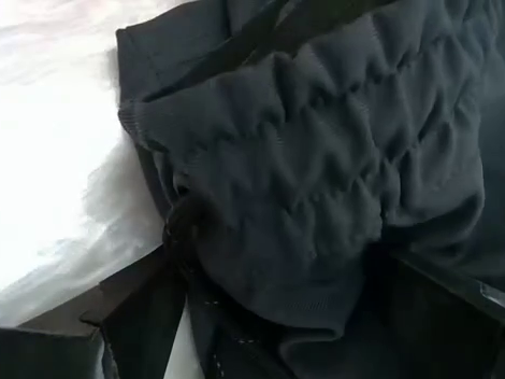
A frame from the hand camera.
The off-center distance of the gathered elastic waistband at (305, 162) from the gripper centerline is 0.2 inches to the right.
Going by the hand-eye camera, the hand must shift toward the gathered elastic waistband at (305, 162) up.
